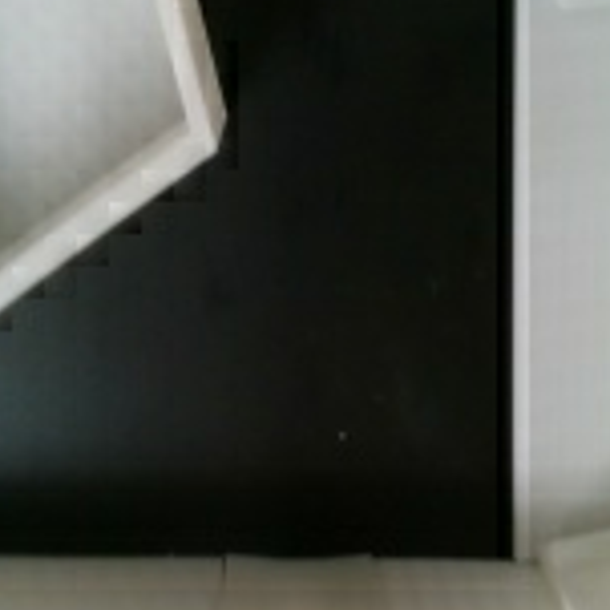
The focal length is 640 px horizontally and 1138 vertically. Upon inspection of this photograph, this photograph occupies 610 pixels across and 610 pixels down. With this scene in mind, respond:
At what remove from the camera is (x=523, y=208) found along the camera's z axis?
0.21 meters

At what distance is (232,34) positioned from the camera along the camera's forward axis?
7.66 inches

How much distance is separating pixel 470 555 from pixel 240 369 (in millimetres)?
91

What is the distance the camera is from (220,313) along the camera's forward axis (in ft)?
0.68

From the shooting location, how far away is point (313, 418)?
21.4 centimetres

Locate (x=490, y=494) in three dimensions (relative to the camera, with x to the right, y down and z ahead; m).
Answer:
(0.066, 0.038, 0.222)

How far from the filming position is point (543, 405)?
0.715 feet

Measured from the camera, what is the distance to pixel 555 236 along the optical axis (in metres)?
0.21

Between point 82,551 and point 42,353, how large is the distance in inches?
1.57

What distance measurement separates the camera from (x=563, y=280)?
212 mm

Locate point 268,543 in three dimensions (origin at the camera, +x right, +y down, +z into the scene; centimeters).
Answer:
(-1.3, 4.6, 22.0)

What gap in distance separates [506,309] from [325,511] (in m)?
0.07

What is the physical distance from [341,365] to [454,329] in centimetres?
3.9

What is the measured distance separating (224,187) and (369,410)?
64mm

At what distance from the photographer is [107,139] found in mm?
196

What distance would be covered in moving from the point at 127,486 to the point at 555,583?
0.483ft

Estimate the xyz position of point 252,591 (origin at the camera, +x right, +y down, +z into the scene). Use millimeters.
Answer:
(-17, 53, 209)

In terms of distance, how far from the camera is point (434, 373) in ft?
0.70

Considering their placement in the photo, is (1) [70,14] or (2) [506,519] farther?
(2) [506,519]
